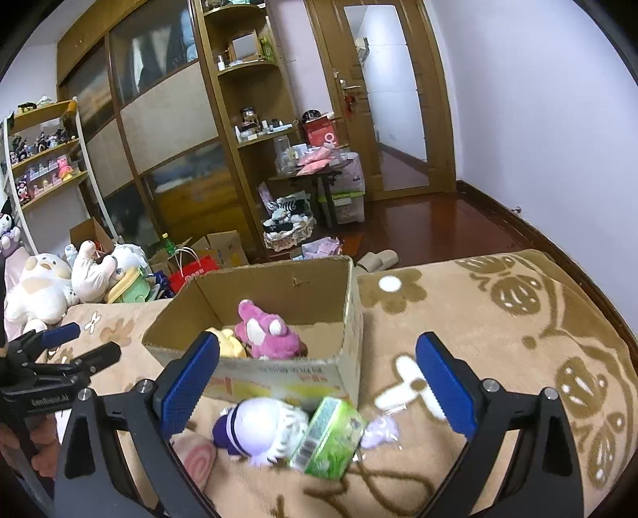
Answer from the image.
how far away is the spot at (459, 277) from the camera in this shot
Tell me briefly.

The estimated depth of the spot at (459, 277) from the camera is 13.6 inches.

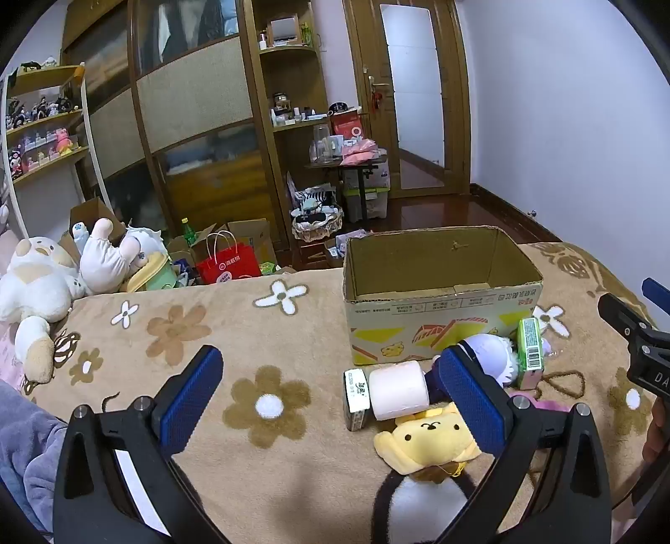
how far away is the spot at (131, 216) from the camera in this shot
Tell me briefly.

The estimated depth of the spot at (131, 216) from the camera is 53.3 inches.

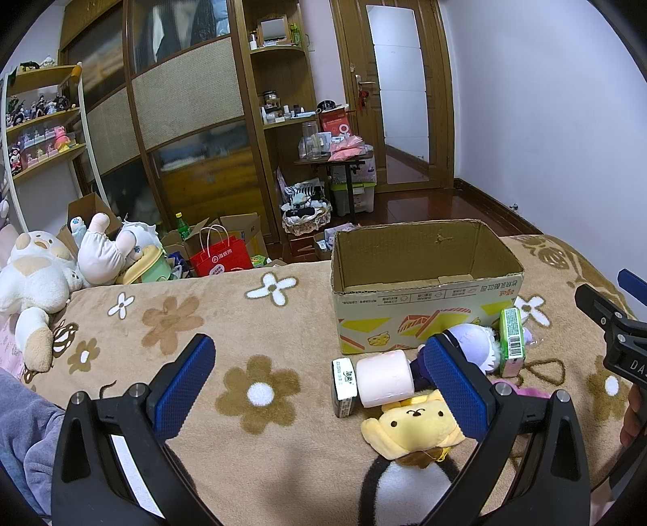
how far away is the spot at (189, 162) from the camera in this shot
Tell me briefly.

The estimated depth of the spot at (189, 162) from the camera is 49.0 inches.

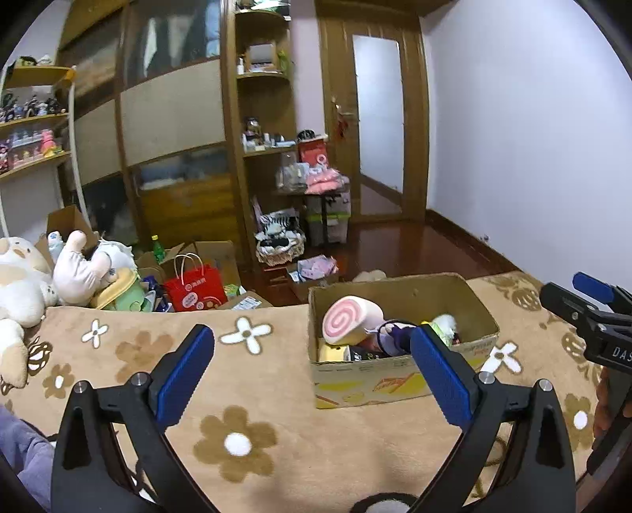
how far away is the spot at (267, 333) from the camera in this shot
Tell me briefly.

The estimated depth of the spot at (267, 333) from the camera is 16.3 inches.

